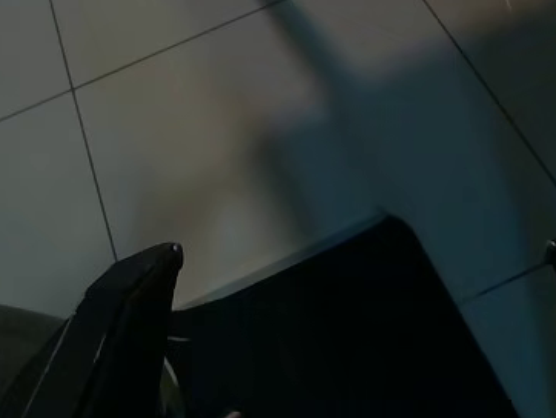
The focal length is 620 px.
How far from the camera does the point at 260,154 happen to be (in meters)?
0.91

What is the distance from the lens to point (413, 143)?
34.56 inches

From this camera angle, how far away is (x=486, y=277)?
775 mm

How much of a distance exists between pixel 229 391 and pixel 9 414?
69.8 cm

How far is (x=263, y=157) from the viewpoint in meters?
0.91

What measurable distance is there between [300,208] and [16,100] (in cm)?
55.7

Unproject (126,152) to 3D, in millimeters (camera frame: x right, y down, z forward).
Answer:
(-231, -88, 965)

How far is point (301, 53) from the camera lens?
3.282 ft

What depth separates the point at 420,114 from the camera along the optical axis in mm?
899

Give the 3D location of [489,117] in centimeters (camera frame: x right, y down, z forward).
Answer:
(30.8, -13.3, 87.8)

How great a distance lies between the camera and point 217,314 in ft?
2.63

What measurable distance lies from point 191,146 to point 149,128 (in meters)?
0.09

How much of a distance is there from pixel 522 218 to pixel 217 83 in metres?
0.51

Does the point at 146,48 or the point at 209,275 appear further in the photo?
the point at 146,48

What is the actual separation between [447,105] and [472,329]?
0.34m

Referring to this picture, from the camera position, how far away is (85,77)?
1074 mm

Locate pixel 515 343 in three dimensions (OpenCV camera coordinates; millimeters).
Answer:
(282, 159, 728)

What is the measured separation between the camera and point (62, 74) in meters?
1.09

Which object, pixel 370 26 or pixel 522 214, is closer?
pixel 522 214

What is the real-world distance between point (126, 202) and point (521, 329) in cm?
56.3
